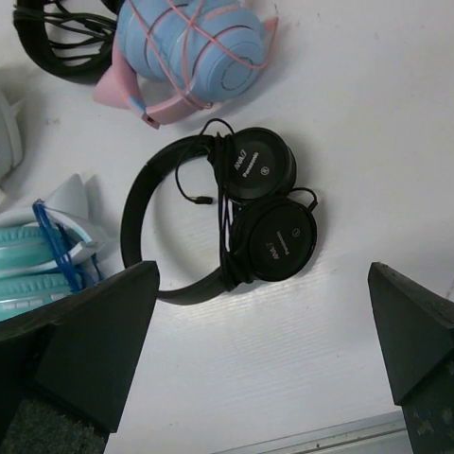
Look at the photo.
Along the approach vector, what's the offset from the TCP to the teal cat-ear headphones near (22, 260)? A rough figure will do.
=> 4 inches
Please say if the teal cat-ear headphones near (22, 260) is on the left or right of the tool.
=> Left
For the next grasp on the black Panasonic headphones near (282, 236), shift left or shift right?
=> Right
